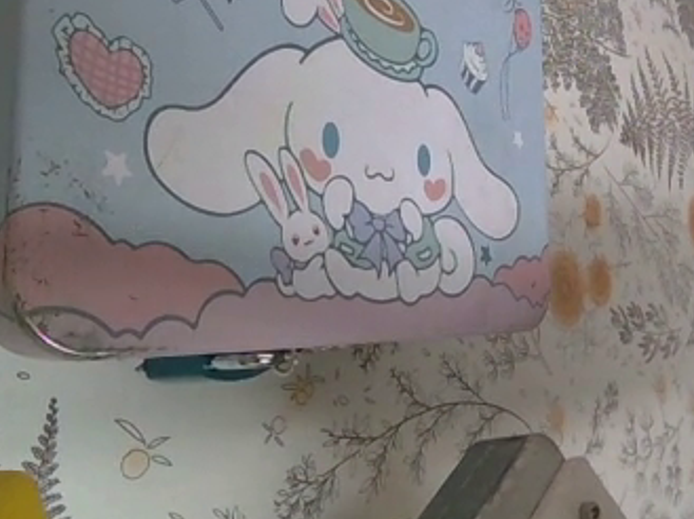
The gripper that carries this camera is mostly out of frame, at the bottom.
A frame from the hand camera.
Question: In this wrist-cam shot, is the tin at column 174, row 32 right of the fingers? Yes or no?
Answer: no

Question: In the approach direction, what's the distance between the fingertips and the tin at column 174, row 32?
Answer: 8.4 centimetres

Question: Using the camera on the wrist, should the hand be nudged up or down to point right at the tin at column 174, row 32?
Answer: up

